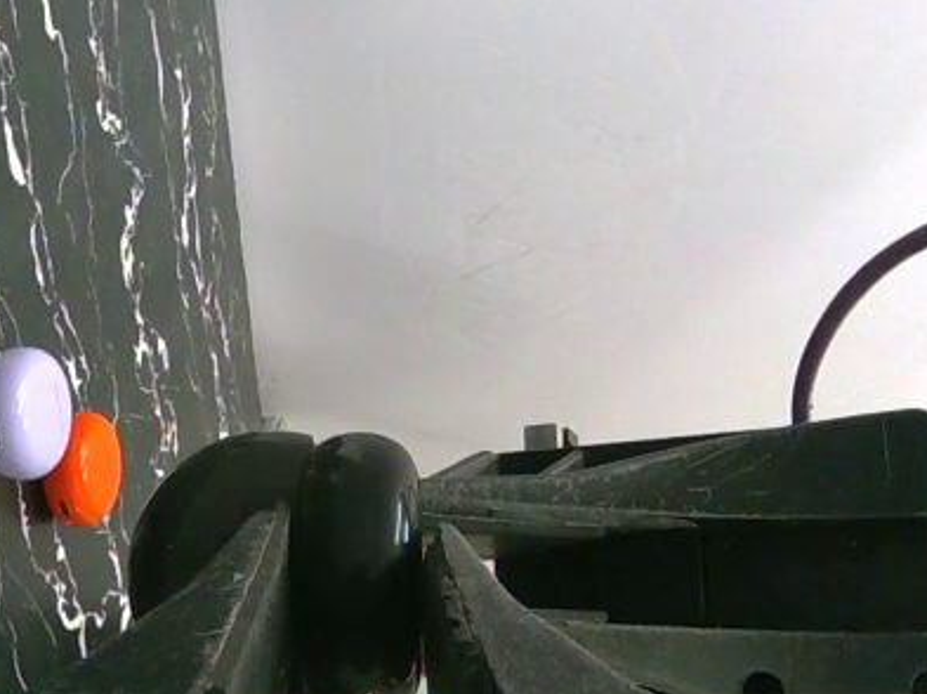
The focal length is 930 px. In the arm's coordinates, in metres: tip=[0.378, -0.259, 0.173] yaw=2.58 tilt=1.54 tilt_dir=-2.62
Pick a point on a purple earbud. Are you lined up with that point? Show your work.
Purple earbud: at (24, 411)
Spot straight below the gripper: (177, 537)
Offset right in the picture ≈ 0.163 m, ignoring height (the point only appears left of the landing spot because of the viewpoint)
Offset up in the picture ≈ 0.059 m
Picture right, in the arm's axes = (cos(yaw), sin(yaw)) = (cos(2.58), sin(2.58)) = (-0.846, 0.533)
Picture up, in the arm's axes = (-sin(yaw), cos(yaw)) = (-0.533, -0.846)
Move = offset right × picture right + offset up × picture up = 0.163 × (-0.846, 0.533) + 0.059 × (-0.533, -0.846) = (-0.169, 0.037) m
Target = tip + move = (0.378, -0.259) + (-0.169, 0.037) = (0.209, -0.222) m
Length of the move = √((-0.169)² + 0.037²) = 0.173 m
Lined up (within 0.02 m)? 0.173 ≥ 0.02, so no
